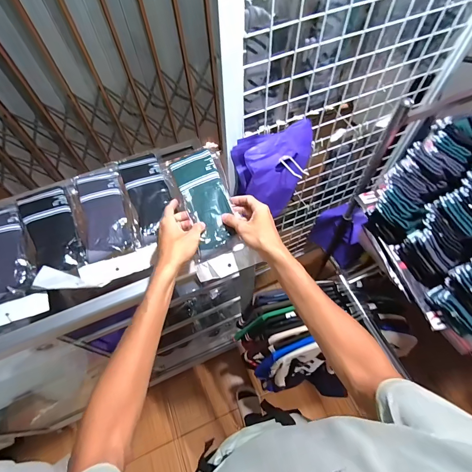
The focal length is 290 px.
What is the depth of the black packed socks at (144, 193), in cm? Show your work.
Edge pixels: (130, 157), (154, 242)
True span ≈ 20.1 cm
Apparent span = √((154 − 130)² + (242 − 157)²) = 88 px
Depth = focal length × true span / apparent span = 290 × 20.1 / 88 = 66.2 cm
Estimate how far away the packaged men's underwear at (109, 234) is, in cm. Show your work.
Edge pixels: (108, 166), (108, 284)
True span ≈ 26.0 cm
Apparent span = 284 − 166 = 118 px
Depth = focal length × true span / apparent span = 290 × 26.0 / 118 = 63.9 cm
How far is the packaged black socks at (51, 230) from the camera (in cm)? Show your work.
Edge pixels: (51, 186), (76, 276)
True span ≈ 19.8 cm
Apparent span = √((76 − 51)² + (276 − 186)²) = 93 px
Depth = focal length × true span / apparent span = 290 × 19.8 / 93 = 61.7 cm
